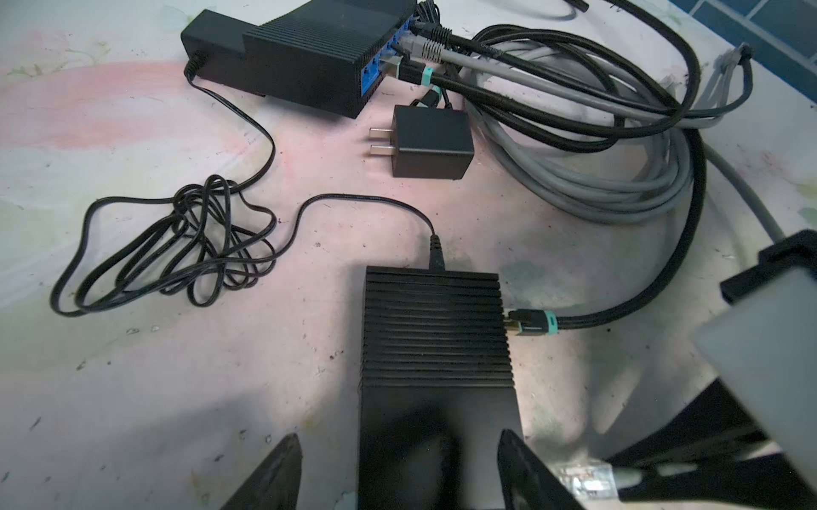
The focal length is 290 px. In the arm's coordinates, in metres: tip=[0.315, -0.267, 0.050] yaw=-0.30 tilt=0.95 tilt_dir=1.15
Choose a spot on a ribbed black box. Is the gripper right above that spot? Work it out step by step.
Ribbed black box: at (438, 394)
Spot straight below the gripper: (388, 443)
Gap right in the image: about 0.020 m
Gap up in the image: about 0.016 m
Image right, in the arm's axes = (cos(yaw), sin(yaw)) = (cos(-0.30), sin(-0.30)) = (0.955, -0.296)
Image up, in the arm's axes = (-sin(yaw), cos(yaw)) = (0.296, 0.955)
Move = gap right * image right + gap up * image up = 0.020 * (0.955, -0.296) + 0.016 * (0.296, 0.955) = (0.024, 0.009) m
New position = tip + move = (0.315, -0.267) + (0.024, 0.009) = (0.339, -0.258) m
Length of the move = sqrt(0.024^2 + 0.009^2) = 0.026 m
Lined up (within 0.02 m)? 0.026 >= 0.02, so no
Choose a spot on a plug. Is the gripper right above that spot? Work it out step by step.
Plug: at (429, 147)
Spot straight below the gripper: (388, 443)
Gap right in the image: about 0.024 m
Gap up in the image: about 0.148 m
Image right, in the arm's axes = (cos(yaw), sin(yaw)) = (cos(-0.30), sin(-0.30)) = (0.955, -0.296)
Image up, in the arm's axes = (-sin(yaw), cos(yaw)) = (0.296, 0.955)
Move = gap right * image right + gap up * image up = 0.024 * (0.955, -0.296) + 0.148 * (0.296, 0.955) = (0.067, 0.134) m
New position = tip + move = (0.315, -0.267) + (0.067, 0.134) = (0.382, -0.133) m
Length of the move = sqrt(0.067^2 + 0.134^2) = 0.150 m
Lined up (within 0.02 m)? 0.150 >= 0.02, so no
